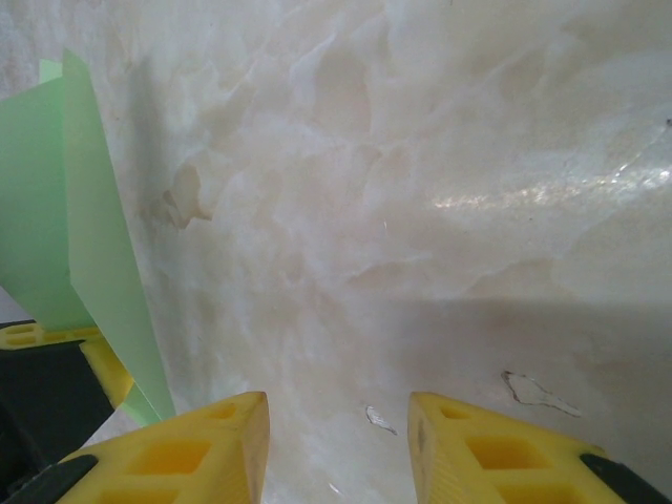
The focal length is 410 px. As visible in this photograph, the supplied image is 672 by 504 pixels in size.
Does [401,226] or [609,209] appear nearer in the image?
[609,209]

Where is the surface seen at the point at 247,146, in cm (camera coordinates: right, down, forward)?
(-3.2, -4.0, 14.8)

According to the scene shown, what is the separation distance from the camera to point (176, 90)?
17.6 cm

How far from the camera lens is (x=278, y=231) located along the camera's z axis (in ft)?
0.477

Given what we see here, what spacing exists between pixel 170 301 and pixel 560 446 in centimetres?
20.3

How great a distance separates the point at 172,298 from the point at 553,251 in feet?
0.636

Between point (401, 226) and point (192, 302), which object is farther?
point (192, 302)

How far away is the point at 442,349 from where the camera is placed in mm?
107

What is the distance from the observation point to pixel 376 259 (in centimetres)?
11.6

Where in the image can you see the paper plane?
[85,232]

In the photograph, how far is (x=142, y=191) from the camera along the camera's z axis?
223 millimetres

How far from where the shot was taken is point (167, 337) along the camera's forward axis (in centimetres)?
23.9

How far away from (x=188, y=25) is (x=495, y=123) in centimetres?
13.2

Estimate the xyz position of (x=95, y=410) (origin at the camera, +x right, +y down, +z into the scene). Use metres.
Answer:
(-0.104, 0.066, 0.176)

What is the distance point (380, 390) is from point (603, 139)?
0.088m

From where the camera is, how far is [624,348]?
3.06 inches

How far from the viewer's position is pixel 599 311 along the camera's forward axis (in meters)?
0.080
